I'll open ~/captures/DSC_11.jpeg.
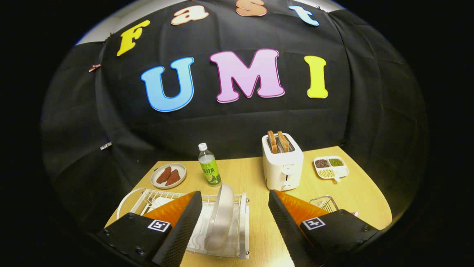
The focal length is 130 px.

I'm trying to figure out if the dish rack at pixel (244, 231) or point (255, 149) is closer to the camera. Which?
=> the dish rack at pixel (244, 231)
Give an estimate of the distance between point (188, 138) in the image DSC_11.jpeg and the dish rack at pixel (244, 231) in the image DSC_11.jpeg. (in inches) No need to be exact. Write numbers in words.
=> twenty-three inches
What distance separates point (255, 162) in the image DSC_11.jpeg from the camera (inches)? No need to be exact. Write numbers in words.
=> twenty-six inches
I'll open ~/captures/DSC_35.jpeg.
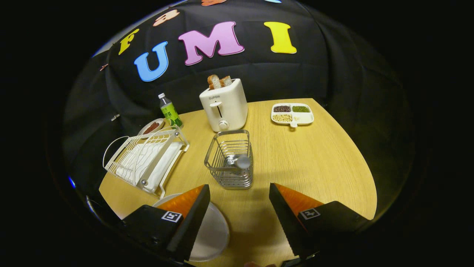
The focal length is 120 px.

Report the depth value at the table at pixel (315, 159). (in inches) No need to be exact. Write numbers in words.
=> ten inches
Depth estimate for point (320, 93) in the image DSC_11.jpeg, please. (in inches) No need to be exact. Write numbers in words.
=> twenty-five inches
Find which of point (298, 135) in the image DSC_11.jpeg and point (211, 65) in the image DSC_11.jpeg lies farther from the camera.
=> point (298, 135) in the image DSC_11.jpeg
